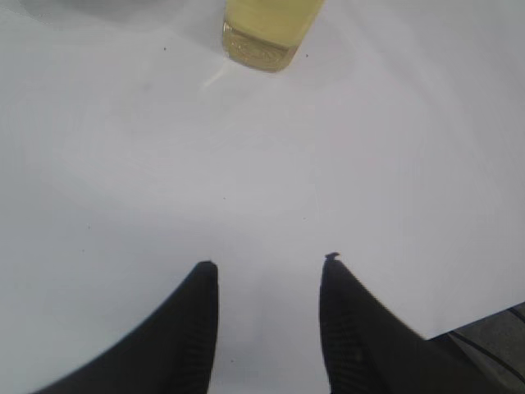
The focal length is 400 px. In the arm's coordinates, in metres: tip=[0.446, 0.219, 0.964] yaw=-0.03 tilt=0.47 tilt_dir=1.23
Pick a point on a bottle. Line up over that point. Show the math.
Bottle: at (265, 30)
Where the gripper would land: (227, 243)
Error right in the picture ~ 0.020 m
Error up in the picture ~ 0.149 m
Picture right, in the arm's axes = (cos(yaw), sin(yaw)) = (cos(-0.03), sin(-0.03)) = (1.000, -0.030)
Picture up, in the arm's axes = (-sin(yaw), cos(yaw)) = (0.030, 1.000)
Move = error right * picture right + error up * picture up = 0.020 * (1.000, -0.030) + 0.149 * (0.030, 1.000) = (0.024, 0.148) m
New position = tip + move = (0.446, 0.219) + (0.024, 0.148) = (0.470, 0.367) m
Length of the move = sqrt(0.024**2 + 0.148**2) = 0.150 m
Lined up before moving (within 0.02 m)? 0.150 >= 0.02, so no
